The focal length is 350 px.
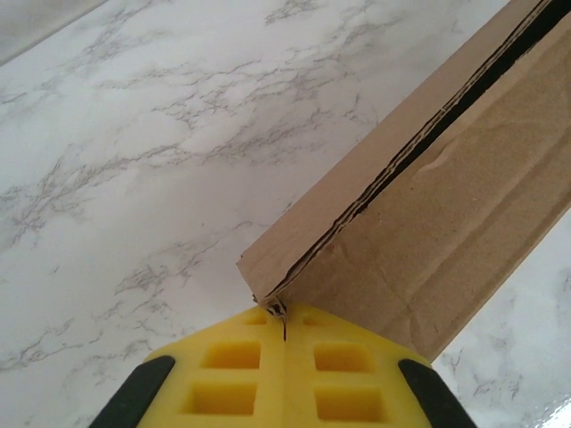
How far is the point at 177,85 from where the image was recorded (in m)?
0.37

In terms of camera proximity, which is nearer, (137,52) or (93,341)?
(93,341)

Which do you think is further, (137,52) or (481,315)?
(137,52)

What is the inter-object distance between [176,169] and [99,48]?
199 mm

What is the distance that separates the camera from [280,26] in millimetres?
373

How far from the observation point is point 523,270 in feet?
0.86

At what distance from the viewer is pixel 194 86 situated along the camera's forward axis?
36.3cm

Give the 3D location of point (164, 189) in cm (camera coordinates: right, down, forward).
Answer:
(-11.3, -2.2, 32.8)

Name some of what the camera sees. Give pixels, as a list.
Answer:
- paper box (445, 178)

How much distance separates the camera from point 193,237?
30.8 centimetres

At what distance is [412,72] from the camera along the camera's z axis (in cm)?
33.1

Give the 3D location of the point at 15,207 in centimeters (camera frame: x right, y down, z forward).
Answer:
(-26.9, -0.5, 34.6)

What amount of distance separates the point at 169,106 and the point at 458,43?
0.959 ft

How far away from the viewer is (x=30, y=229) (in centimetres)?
33.5

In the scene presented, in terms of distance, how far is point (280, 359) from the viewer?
0.07 m

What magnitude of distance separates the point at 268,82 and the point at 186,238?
17.4cm

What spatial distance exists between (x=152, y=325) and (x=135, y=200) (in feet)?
0.39
